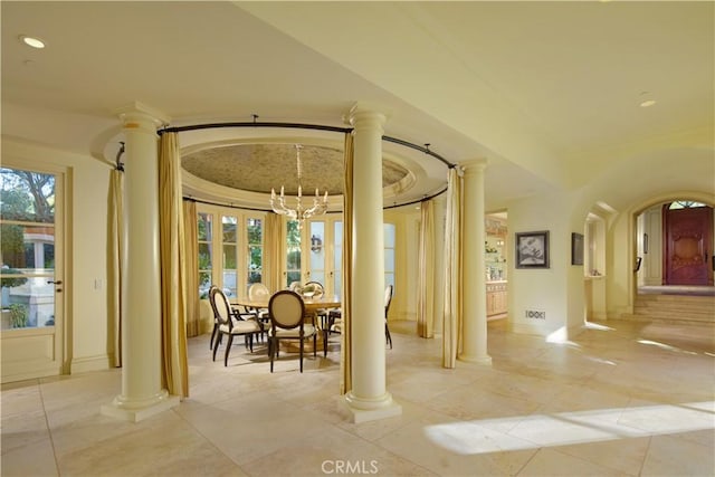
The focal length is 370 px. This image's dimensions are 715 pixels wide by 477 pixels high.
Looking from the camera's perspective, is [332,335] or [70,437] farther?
[332,335]

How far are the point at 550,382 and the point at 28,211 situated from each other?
595cm

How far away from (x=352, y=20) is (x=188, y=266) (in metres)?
5.56

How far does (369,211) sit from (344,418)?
5.50 ft

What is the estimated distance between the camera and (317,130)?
3533mm

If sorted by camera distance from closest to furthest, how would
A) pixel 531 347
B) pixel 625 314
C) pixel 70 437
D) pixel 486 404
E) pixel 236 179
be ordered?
pixel 70 437 < pixel 486 404 < pixel 531 347 < pixel 236 179 < pixel 625 314

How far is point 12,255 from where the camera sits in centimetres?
399

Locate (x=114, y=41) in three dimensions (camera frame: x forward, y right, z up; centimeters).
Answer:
(208, -137, 111)

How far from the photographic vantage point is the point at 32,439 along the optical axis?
2.61 m

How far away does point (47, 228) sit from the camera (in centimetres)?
421

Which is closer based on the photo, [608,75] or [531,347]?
[608,75]

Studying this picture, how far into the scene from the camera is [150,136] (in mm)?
3096

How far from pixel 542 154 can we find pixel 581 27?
2.52 m

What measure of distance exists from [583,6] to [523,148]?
2168mm

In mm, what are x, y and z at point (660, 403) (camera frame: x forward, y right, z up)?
(3264, 2682, -1462)

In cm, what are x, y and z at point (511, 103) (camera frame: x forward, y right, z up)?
(420, 175, 154)

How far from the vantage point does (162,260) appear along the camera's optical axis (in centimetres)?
324

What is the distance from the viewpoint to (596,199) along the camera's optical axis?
651 centimetres

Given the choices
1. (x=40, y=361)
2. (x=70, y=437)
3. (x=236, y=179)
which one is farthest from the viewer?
(x=236, y=179)

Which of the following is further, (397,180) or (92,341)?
(397,180)

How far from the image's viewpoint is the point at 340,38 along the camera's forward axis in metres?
2.29

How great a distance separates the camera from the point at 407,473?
86.4 inches

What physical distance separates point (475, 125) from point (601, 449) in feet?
9.38
